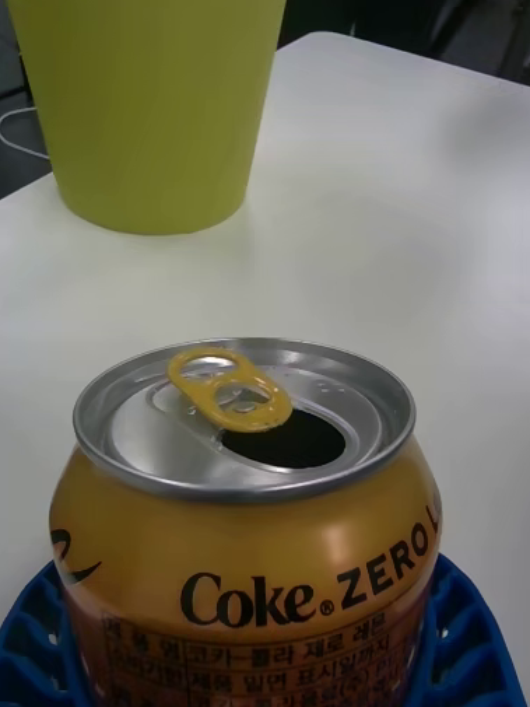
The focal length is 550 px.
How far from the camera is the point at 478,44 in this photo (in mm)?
3130

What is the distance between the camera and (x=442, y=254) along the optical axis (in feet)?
1.498

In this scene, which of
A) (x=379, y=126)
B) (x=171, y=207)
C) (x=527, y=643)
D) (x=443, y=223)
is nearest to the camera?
(x=527, y=643)

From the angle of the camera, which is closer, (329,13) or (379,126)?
(379,126)

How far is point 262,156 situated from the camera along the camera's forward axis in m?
0.544

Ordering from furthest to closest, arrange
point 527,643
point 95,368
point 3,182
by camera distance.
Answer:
point 3,182
point 95,368
point 527,643

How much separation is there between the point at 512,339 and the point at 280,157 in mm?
291

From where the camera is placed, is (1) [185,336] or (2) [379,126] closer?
(1) [185,336]

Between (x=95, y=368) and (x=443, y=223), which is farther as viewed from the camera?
(x=443, y=223)

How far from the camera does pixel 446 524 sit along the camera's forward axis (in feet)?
0.909

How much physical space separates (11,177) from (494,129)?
1753 millimetres

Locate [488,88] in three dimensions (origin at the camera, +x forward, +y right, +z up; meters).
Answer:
(0.776, 0.311, 0.368)

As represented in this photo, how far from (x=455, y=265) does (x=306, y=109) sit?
305mm

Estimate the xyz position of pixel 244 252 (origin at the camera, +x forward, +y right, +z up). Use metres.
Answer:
(0.424, -0.016, 0.077)

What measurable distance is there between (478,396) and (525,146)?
1.420 feet

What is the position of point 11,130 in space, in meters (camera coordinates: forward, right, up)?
(2.178, -1.011, 0.887)

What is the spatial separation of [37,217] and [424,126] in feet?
1.490

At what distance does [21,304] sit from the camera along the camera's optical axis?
35.4 cm

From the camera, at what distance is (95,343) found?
0.336 metres

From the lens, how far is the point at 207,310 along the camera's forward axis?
371mm

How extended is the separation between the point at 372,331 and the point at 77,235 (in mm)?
230

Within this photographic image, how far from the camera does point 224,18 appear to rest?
1.054ft

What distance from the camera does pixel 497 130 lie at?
2.193 ft
